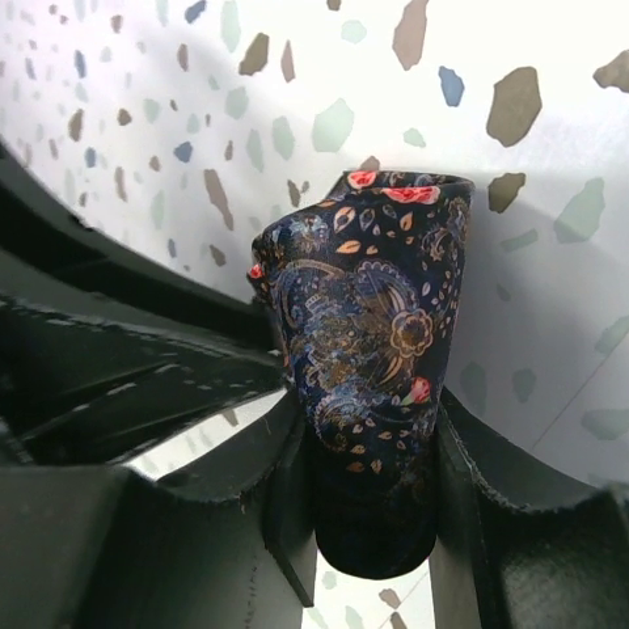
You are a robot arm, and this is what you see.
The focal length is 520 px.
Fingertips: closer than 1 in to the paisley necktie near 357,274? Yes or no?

No.

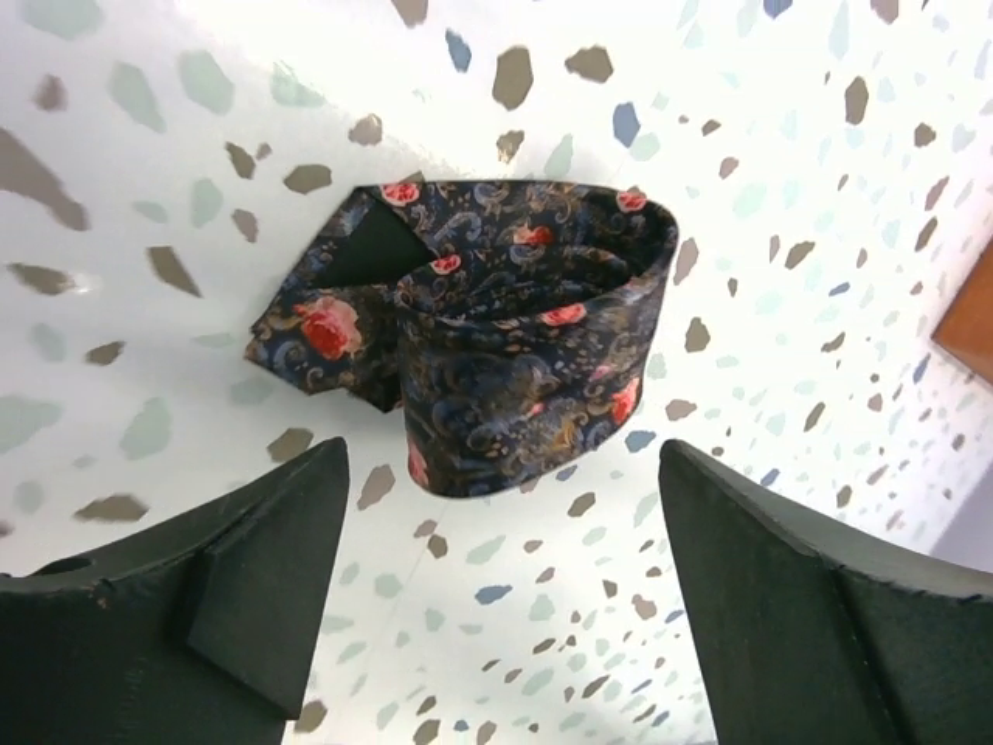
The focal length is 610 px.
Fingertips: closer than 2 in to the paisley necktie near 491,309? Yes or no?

No.

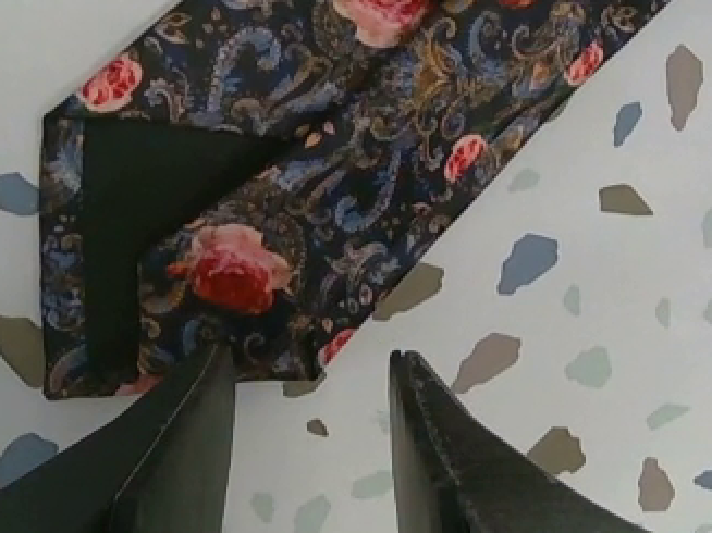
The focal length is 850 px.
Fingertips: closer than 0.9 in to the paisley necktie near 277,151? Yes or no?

No.

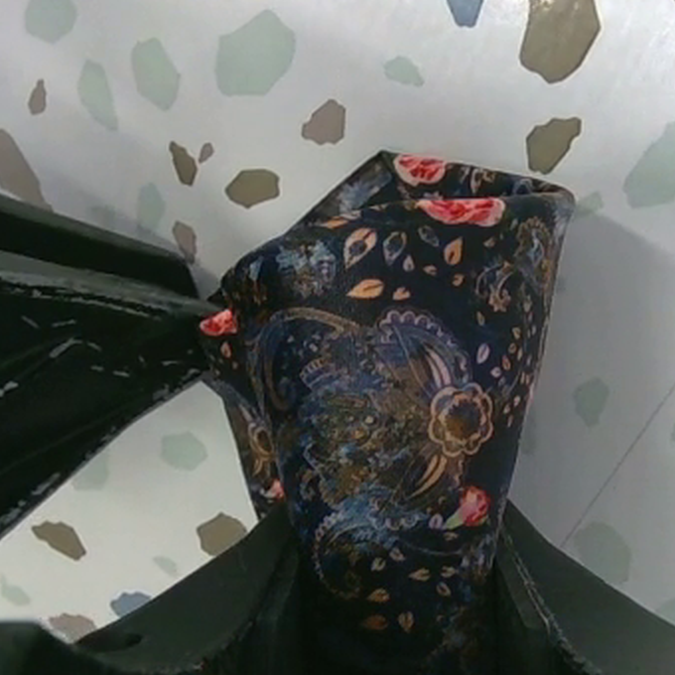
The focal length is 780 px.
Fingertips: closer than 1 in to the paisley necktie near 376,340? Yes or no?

No.

